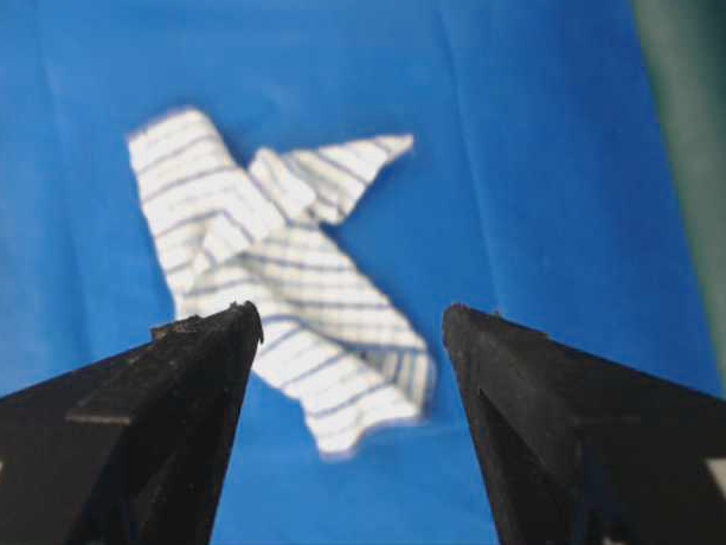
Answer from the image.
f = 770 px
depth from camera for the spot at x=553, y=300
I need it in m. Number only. 0.536
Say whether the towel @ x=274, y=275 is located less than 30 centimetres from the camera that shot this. Nope
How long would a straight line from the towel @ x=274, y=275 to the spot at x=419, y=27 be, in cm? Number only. 20.5
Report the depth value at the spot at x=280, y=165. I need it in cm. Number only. 50.1
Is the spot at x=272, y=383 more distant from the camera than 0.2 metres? Yep
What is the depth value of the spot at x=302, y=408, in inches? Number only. 19.7
